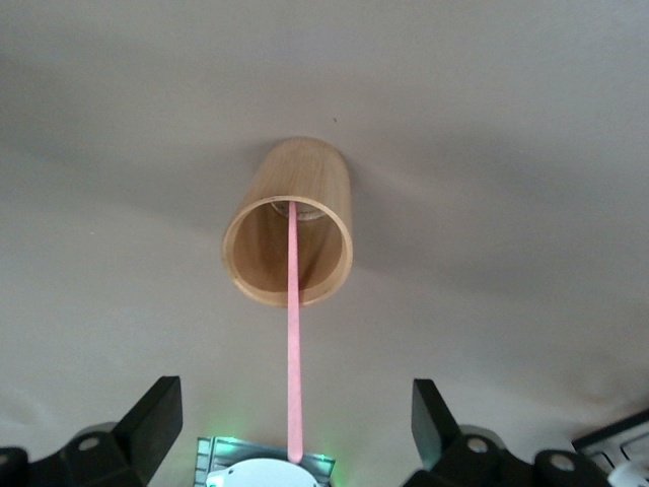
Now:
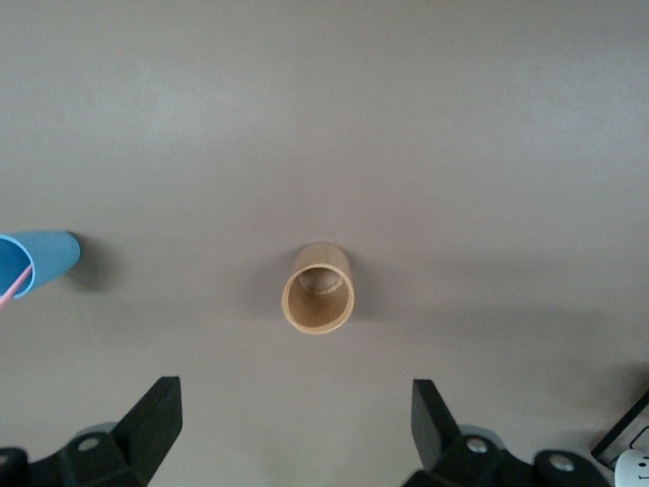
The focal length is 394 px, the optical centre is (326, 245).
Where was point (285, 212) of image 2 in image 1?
[260, 73]
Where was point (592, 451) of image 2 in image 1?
[576, 442]
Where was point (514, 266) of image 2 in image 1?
[587, 230]
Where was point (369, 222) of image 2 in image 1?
[397, 121]
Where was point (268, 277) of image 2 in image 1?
[219, 176]
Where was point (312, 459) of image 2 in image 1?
[253, 401]
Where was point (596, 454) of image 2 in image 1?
[581, 445]
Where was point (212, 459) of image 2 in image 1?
[128, 382]
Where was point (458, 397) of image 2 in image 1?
[448, 369]
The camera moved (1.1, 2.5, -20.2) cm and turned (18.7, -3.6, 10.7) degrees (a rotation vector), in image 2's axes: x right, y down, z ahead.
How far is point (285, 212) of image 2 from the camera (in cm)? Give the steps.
Match in image 1: (260, 73)
Lens distortion: small
Corrected for the turn = (260, 73) rotated by (-18.7, 3.6, -10.7) degrees = (273, 223)
Parallax in x = 273 − 285 = -12 px
Pixels from centre = 273 − 326 = -53 px
Depth = (focal length × move right − pixels from centre × move ahead) / parallax = (394 × 1.1 − (-53) × (-20.2)) / (-12) = (433.4 − 1070.6) / (-12) = -637.2 / (-12) = 53.1 cm
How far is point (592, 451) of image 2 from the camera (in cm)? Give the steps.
Match in image 1: (576, 442)
Lens distortion: small
Corrected for the turn = (576, 442) rotated by (-18.7, 3.6, -10.7) degrees = (739, 583)
Parallax in x = 739 − 592 = 147 px
Pixels from centre = 739 − 326 = 413 px
Depth = (focal length × move right − pixels from centre × move ahead) / parallax = (394 × 1.1 − 413 × (-20.2)) / 147 = (433.4 − (-8342.6)) / 147 = 8776 / 147 = 59.7 cm
